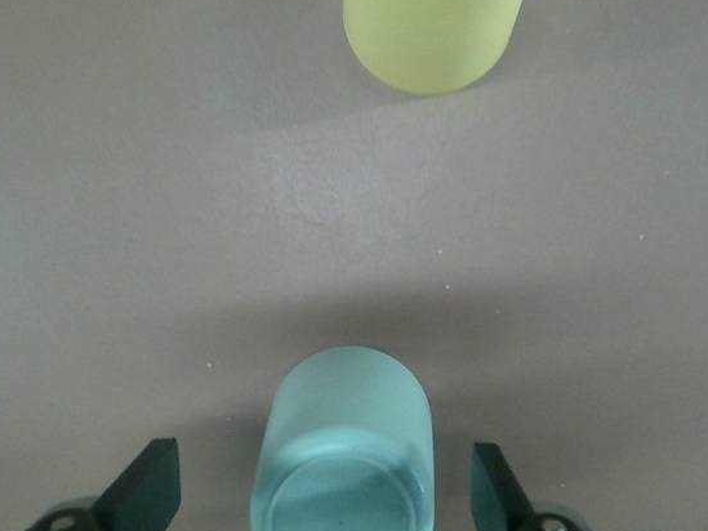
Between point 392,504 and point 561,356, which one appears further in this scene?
point 561,356

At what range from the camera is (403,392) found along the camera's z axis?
0.193 meters

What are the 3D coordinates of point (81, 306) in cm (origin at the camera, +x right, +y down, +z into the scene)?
(-12.6, 1.9, 23.2)

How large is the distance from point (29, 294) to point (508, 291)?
0.221 metres

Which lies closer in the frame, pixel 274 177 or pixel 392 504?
pixel 392 504

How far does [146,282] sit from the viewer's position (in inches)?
9.07

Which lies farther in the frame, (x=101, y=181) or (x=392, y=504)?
(x=101, y=181)

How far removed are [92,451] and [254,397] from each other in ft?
0.271

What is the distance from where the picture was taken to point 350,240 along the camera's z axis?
0.225 metres

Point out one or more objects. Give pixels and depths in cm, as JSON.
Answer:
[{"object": "green cup", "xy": [344, 472], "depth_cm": 14.3}]

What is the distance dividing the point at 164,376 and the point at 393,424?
0.123 meters

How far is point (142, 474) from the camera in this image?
0.128 meters

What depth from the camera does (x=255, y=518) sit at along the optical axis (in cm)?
14.7

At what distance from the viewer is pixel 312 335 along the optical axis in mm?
228

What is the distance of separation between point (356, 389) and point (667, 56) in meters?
0.196

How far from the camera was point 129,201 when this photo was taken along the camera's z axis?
22.9 cm

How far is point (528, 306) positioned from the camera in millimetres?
222

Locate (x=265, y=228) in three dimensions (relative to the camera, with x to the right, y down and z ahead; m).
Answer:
(-0.040, -0.017, 0.227)
